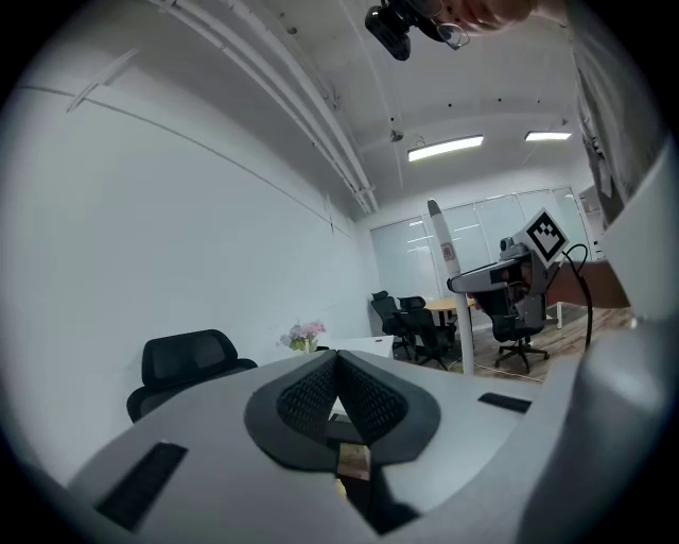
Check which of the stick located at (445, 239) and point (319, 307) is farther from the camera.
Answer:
point (319, 307)
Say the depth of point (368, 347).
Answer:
1.12 m
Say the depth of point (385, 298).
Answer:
2.97 m
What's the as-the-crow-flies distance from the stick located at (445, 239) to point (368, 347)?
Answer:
1.09 m
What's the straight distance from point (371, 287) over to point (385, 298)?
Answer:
0.35 m
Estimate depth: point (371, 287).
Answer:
3.15 m
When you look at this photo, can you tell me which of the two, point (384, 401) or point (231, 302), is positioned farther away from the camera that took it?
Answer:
point (231, 302)
